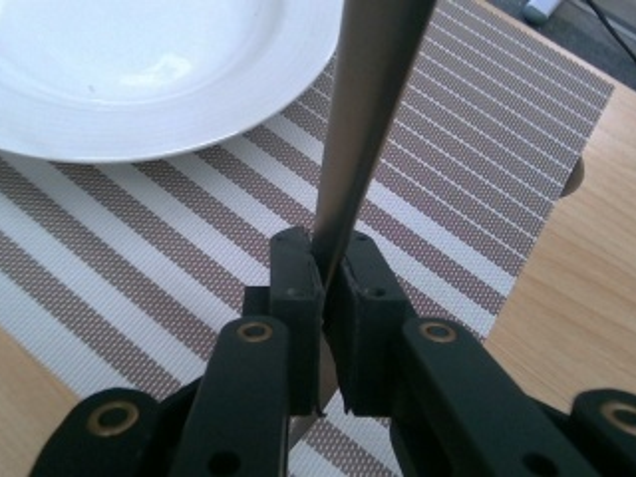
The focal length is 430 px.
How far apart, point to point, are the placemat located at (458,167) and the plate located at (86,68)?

About 18.6 cm

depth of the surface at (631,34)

About 137.3 cm

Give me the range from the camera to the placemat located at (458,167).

About 22.3 cm

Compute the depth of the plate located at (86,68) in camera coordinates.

About 19.3 cm

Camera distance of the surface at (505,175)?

About 22.7 cm

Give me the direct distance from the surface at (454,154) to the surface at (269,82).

About 10.3 cm

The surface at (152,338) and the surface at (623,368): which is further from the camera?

The surface at (623,368)

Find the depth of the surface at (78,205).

About 17.5 cm

